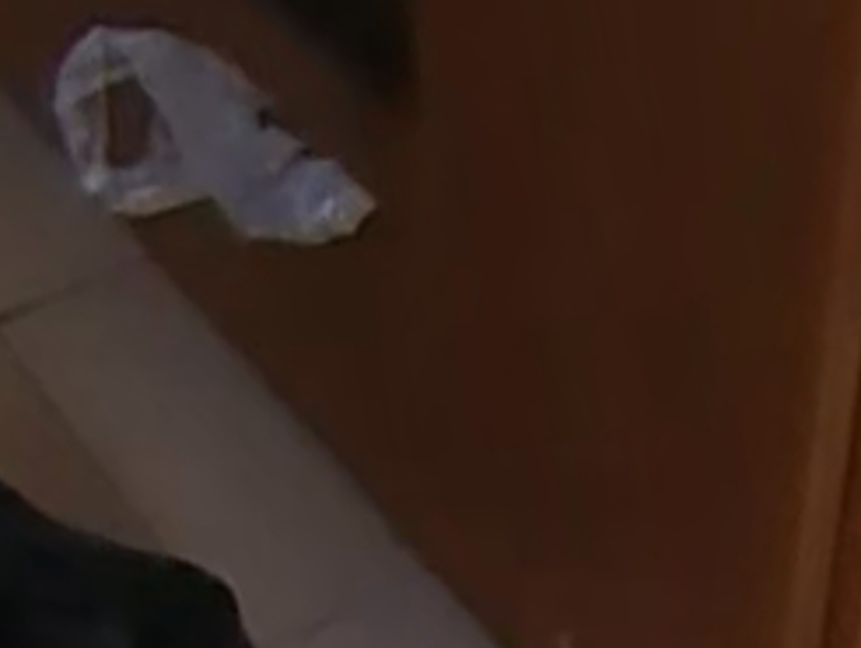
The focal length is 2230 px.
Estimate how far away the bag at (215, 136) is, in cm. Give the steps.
Edge pixels: (60, 135), (372, 196)
Real size ≈ 14.8 cm
Apparent size = √((372 - 60)² + (196 - 135)²) = 318 px
Depth = focal length × real size / apparent size = 2230 × 14.8 / 318 = 103.8 cm
